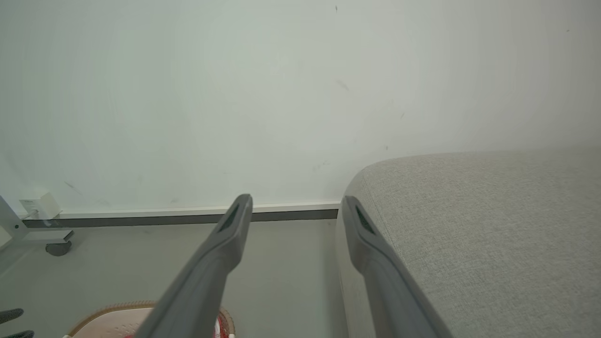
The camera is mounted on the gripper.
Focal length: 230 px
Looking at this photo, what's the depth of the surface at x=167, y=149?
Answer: 666 millimetres
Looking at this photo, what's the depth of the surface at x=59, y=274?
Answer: 655 millimetres
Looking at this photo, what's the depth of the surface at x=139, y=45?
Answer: 523 millimetres
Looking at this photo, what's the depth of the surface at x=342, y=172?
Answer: 698 millimetres
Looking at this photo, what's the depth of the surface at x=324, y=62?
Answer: 538 millimetres
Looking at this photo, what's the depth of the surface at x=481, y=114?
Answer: 591 millimetres
